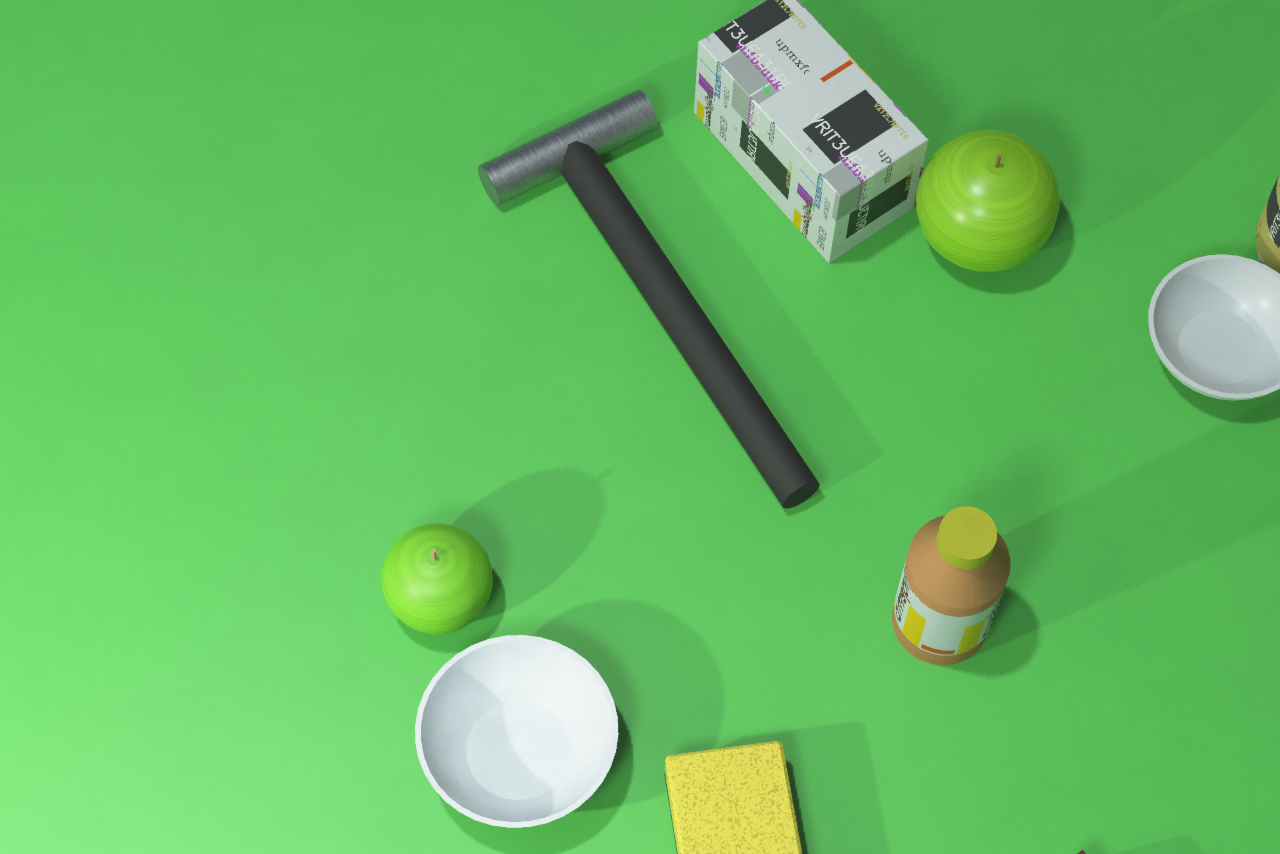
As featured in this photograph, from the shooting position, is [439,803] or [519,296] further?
[519,296]

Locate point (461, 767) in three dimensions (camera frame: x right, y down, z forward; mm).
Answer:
(-96, 183, 1378)

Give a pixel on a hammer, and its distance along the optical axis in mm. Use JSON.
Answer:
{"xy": [652, 273], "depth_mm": 1496}

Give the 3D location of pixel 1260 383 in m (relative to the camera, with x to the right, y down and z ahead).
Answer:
(0.360, -0.025, 1.486)

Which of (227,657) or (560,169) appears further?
(560,169)

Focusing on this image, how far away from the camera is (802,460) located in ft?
4.754

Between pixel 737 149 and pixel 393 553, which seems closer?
pixel 393 553

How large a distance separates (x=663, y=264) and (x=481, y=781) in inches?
12.84

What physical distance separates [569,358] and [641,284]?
6.1cm

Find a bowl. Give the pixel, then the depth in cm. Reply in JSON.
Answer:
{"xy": [1219, 326], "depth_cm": 151.0}

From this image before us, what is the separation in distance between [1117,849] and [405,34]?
0.660 metres

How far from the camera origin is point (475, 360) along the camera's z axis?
4.911 feet

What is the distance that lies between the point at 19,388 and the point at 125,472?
3.35 inches

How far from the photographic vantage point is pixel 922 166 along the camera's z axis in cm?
150.6

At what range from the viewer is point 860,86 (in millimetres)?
1494

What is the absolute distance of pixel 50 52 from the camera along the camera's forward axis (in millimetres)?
1588

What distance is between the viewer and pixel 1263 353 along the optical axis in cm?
150.2

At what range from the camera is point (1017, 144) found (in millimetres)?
1484

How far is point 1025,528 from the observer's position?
145.4 cm
